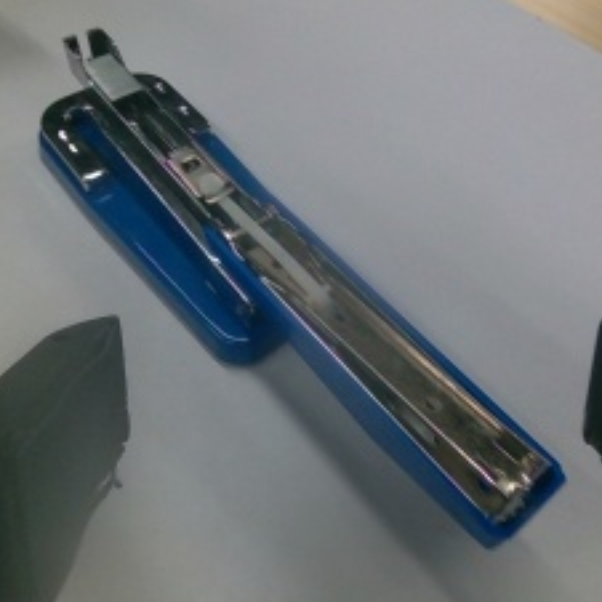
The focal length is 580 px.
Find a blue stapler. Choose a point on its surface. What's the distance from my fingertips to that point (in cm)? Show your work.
Where the fingertips would meet: at (348, 342), depth: about 11.2 cm
Blue stapler: at (254, 283), depth: about 16.2 cm
Forward = object depth - fingertip depth = 16.2 - 11.2 = 5.0 cm
Right of the fingertips: about -2.2 cm
Down from the fingertips: about -1.3 cm
Straight-line distance = sqrt(forward^2 + right^2 + down^2) = sqrt(5.0^2 + (-2.2)^2 + (-1.3)^2) = 5.6 cm
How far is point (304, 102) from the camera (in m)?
0.25
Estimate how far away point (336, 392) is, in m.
0.15
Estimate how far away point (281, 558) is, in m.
0.15
